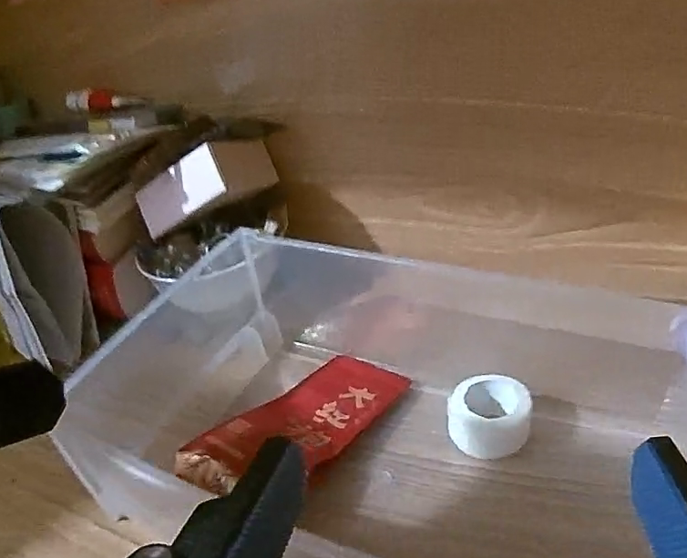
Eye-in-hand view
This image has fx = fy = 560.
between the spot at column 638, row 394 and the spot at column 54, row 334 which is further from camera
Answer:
the spot at column 54, row 334
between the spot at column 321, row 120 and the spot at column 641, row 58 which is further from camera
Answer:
the spot at column 321, row 120
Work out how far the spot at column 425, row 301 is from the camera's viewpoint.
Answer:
28.6 centimeters
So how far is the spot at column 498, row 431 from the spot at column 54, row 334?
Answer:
30.0 centimeters
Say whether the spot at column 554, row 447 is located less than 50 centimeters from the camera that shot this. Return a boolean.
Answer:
true
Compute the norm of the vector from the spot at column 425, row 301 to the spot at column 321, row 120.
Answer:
15.8 centimeters
